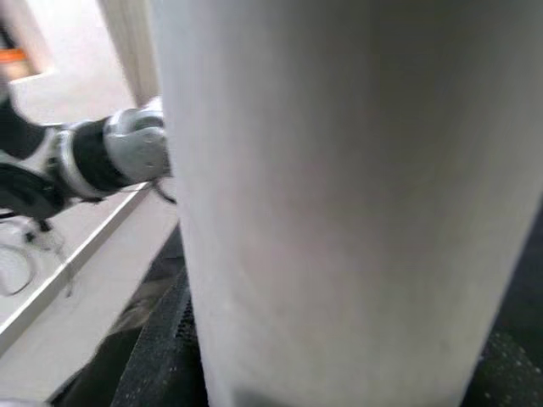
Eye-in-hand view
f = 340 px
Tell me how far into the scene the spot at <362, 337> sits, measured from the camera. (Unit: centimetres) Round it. 5 cm
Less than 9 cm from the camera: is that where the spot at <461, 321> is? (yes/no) yes
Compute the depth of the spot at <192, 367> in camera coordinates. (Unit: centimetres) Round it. 6 cm
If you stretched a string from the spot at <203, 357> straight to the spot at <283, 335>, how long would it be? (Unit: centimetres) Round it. 2 cm
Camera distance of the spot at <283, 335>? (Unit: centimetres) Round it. 6 cm
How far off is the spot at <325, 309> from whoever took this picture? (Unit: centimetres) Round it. 5 cm
